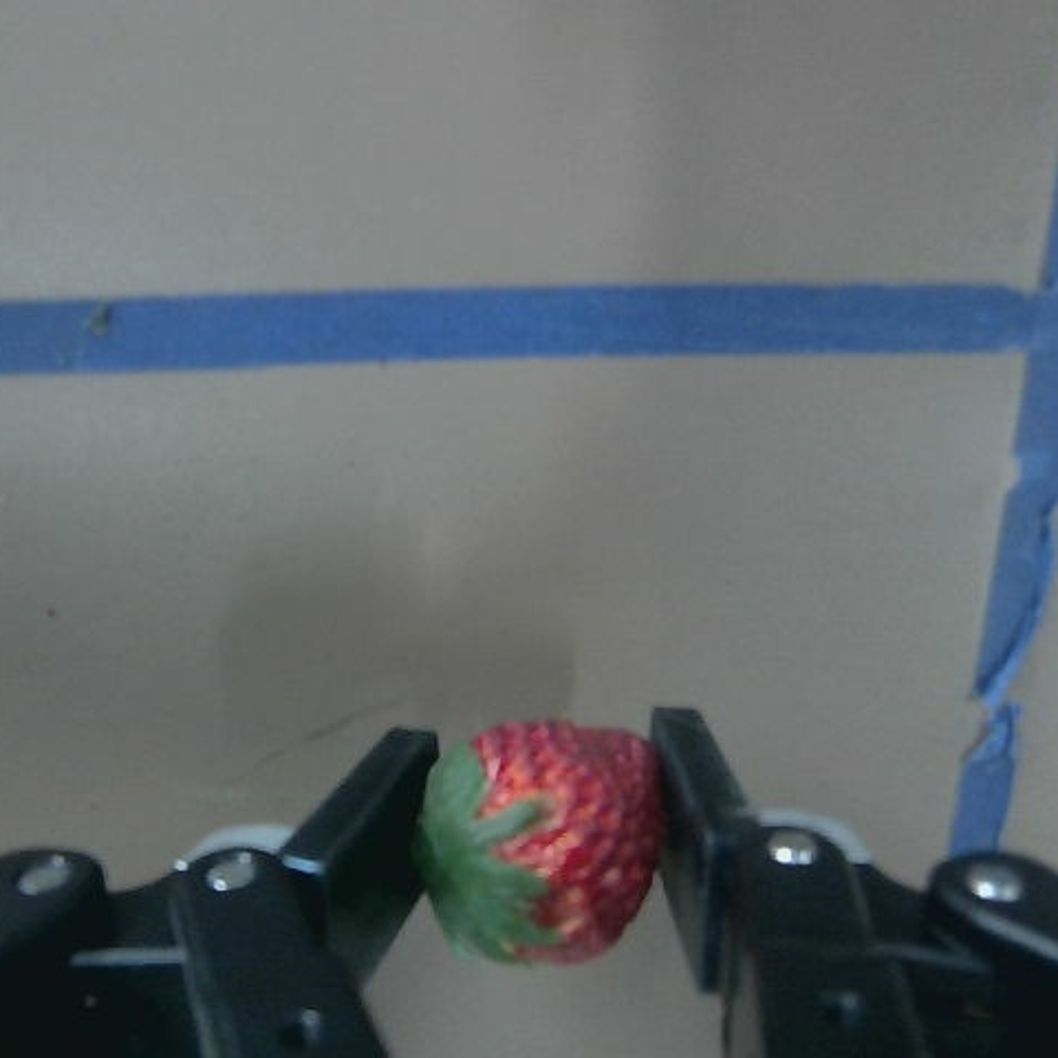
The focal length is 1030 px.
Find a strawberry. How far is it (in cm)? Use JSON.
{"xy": [538, 836], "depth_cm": 12.1}
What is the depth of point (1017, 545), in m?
0.162
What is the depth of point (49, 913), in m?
0.098
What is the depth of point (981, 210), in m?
0.146
